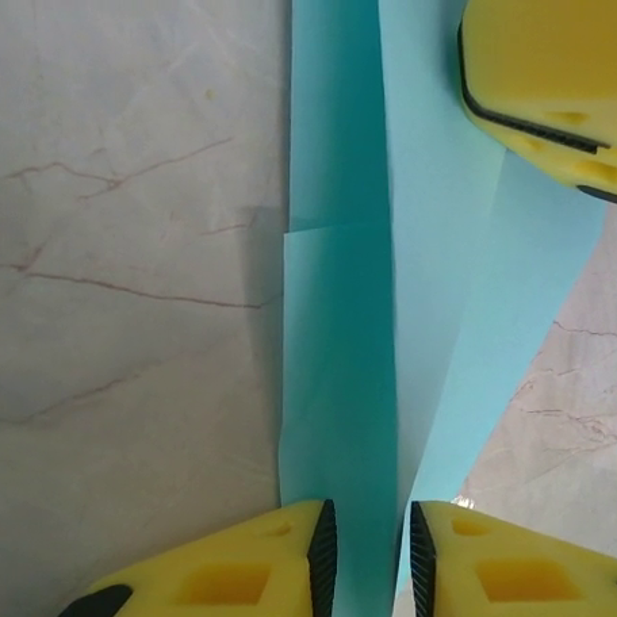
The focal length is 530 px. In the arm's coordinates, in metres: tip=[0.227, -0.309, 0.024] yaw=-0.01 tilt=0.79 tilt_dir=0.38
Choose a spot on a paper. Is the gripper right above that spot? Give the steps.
Paper: at (421, 413)
Going straight down, the gripper lands at: (368, 525)
Offset right in the image ~ 0.013 m
Offset up in the image ~ 0.017 m
Image right, in the arm's axes = (cos(yaw), sin(yaw)) = (cos(-0.01), sin(-0.01)) = (1.000, -0.010)
Image up, in the arm's axes = (-sin(yaw), cos(yaw)) = (0.010, 1.000)
Move = offset right * image right + offset up * image up = 0.013 * (1.000, -0.010) + 0.017 * (0.010, 1.000) = (0.013, 0.017) m
New position = tip + move = (0.227, -0.309) + (0.013, 0.017) = (0.240, -0.292) m
Length of the move = sqrt(0.013**2 + 0.017**2) = 0.021 m
Lined up (within 0.02 m)? 0.021 >= 0.02, so no
